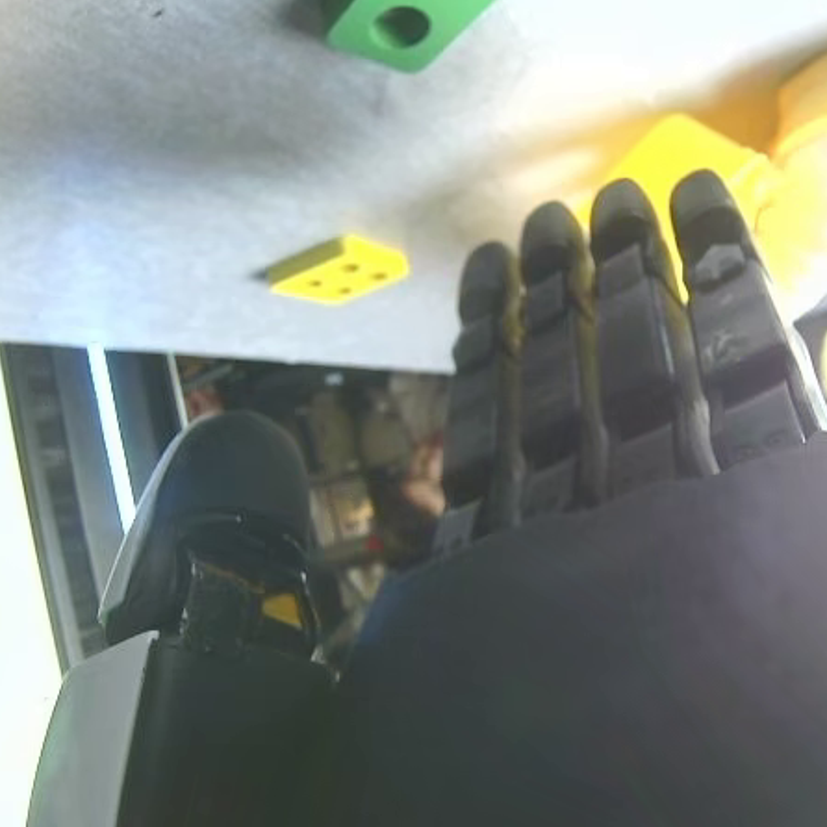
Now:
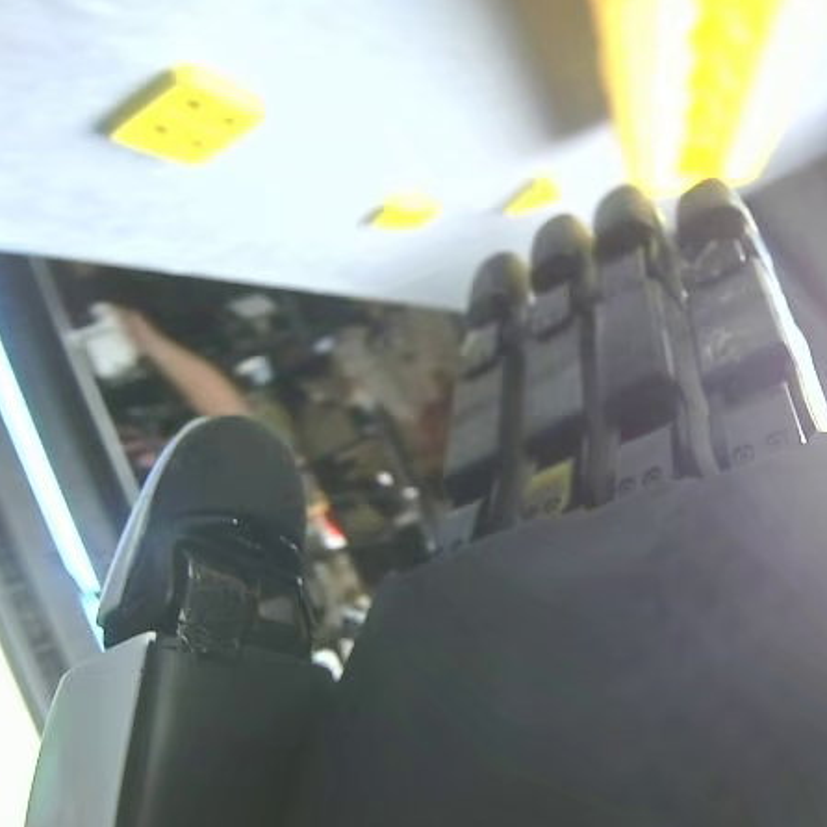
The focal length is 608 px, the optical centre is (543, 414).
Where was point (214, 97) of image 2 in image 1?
[370, 262]
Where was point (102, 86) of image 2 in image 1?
[268, 250]
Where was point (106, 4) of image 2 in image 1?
[291, 199]
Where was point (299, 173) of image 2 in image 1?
[426, 299]
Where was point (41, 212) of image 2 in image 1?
[183, 329]
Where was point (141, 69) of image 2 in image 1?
[304, 240]
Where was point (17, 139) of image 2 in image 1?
[178, 285]
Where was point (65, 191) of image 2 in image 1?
[210, 317]
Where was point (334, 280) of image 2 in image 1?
[431, 363]
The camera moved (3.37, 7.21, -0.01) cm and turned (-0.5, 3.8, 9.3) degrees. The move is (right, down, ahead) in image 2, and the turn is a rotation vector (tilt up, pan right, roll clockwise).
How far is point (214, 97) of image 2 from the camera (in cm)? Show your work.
In image 1: (370, 262)
Lens distortion: small
Corrected for the turn = (370, 262) rotated by (0.5, -3.8, -9.3) degrees = (302, 287)
Disparity in y = 287 - 97 = 190 px
Pixels from centre = 287 - 414 = -127 px
Depth = (focal length * move down - pixels from centre * move ahead) / disparity = (608 * 7.21 - (-127) * (-0.01)) / 190 = (4383.68 - 1.27) / 190 = 4382.41 / 190 = 23.1 cm
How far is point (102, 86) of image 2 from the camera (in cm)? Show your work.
In image 1: (268, 250)
Lens distortion: small
Corrected for the turn = (268, 250) rotated by (0.5, -3.8, -9.3) degrees = (193, 290)
Disparity in y = 290 - 86 = 204 px
Pixels from centre = 290 - 414 = -124 px
Depth = (focal length * move down - pixels from centre * move ahead) / disparity = (608 * 7.21 - (-124) * (-0.01)) / 204 = (4383.68 - 1.24) / 204 = 4382.44 / 204 = 21.5 cm
